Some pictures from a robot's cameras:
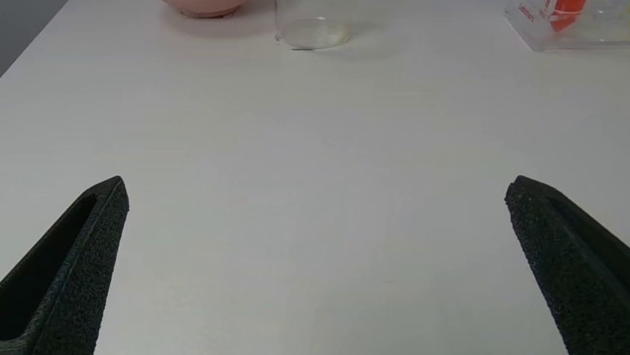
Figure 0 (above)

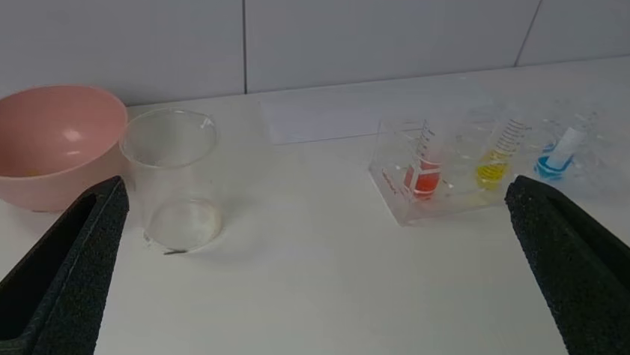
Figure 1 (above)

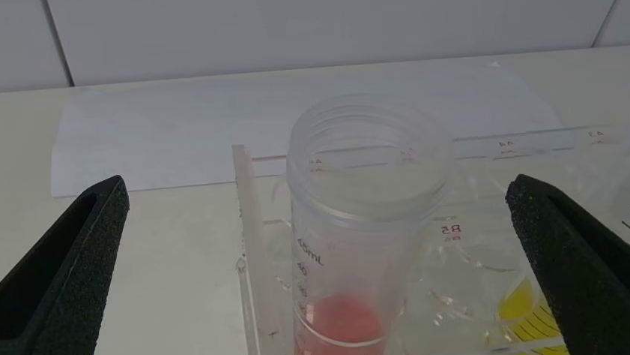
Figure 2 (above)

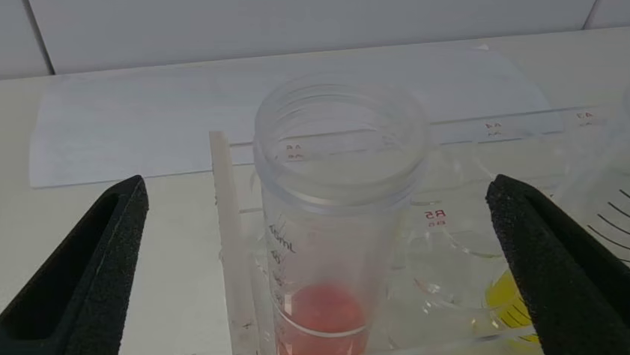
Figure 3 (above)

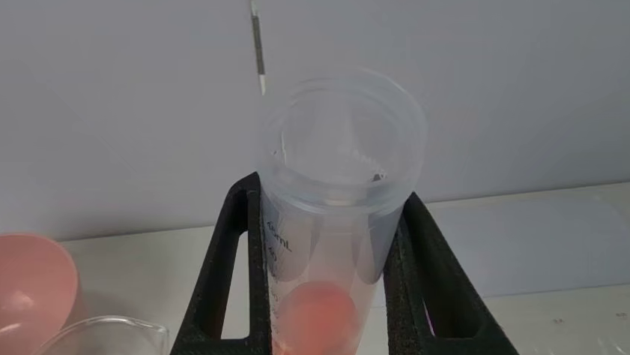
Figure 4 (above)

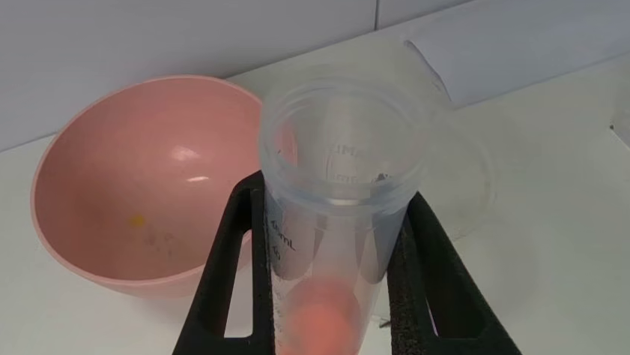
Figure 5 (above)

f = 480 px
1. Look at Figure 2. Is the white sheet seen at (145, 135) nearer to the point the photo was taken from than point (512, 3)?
yes
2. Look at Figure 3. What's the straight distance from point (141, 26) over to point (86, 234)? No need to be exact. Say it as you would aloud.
twenty-six centimetres
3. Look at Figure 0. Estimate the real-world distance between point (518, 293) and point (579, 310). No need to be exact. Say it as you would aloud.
eighteen centimetres
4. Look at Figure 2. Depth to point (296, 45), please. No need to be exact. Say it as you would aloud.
thirty-five centimetres
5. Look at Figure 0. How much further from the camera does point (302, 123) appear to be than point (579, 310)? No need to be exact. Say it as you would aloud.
twenty-eight centimetres
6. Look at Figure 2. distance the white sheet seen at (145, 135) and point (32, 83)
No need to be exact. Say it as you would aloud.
eleven centimetres
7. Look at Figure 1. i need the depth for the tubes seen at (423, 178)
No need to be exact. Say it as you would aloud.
forty-eight centimetres
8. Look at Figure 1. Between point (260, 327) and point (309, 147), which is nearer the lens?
point (260, 327)
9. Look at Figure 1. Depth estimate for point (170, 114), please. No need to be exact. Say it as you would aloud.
forty-two centimetres
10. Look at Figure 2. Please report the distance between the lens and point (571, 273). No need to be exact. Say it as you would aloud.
ten centimetres
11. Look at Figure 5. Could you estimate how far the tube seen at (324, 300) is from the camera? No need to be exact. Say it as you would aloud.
eleven centimetres
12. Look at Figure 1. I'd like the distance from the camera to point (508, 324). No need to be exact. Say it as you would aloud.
thirty-nine centimetres
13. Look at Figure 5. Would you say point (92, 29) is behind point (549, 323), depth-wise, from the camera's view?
yes
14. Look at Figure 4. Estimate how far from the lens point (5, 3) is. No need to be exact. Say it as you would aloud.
thirty-two centimetres
